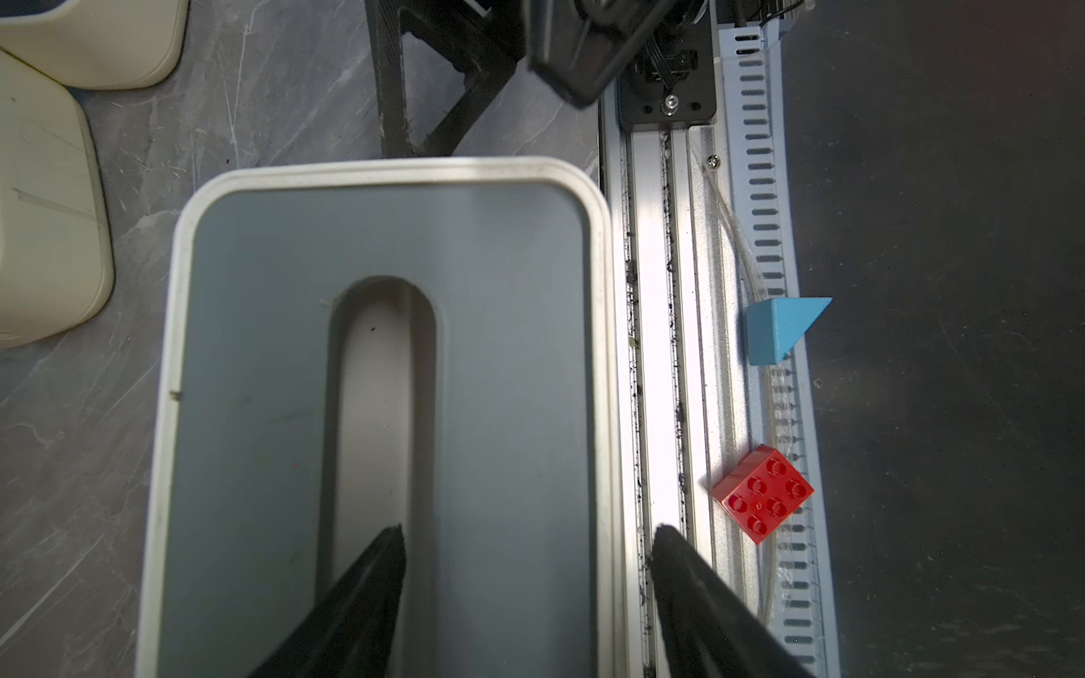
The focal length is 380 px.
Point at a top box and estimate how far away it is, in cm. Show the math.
Pixel: (253, 380)
Edge pixels: (156, 417), (617, 417)
Size in the image = 617 − 156 = 461 px
Real size ≈ 11.9 cm
Distance = focal length × real size / size in the image = 380 × 11.9 / 461 = 9.8 cm
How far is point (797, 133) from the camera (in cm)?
28.1
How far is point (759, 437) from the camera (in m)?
0.26
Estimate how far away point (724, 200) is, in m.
0.28
